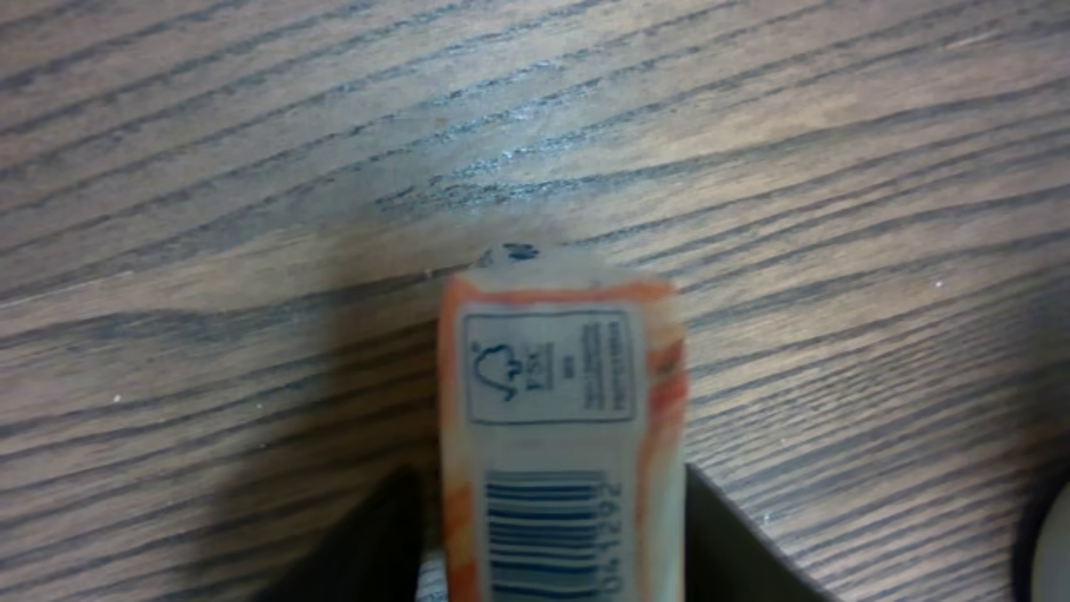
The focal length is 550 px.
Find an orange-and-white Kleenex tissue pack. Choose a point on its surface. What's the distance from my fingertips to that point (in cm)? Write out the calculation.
Where the fingertips would meet: at (531, 494), depth ≈ 9.5 cm
Orange-and-white Kleenex tissue pack: at (562, 377), depth ≈ 5.5 cm
Ahead = object depth - fingertip depth = 5.5 - 9.5 = -4.0 cm
Right of the fingertips ≈ 0.4 cm
Down from the fingertips ≈ -2.6 cm
Distance = √(ahead² + right² + down²) = √((-4.0)² + 0.4² + (-2.6)²) = 4.8 cm
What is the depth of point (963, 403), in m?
0.12
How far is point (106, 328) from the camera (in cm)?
9.4
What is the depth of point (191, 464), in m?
0.10
